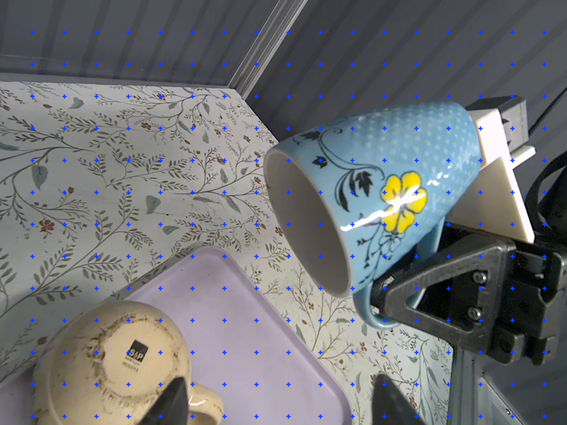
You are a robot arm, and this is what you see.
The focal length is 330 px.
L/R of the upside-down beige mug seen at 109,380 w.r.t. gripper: left
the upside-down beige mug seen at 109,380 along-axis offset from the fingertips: 71 millimeters
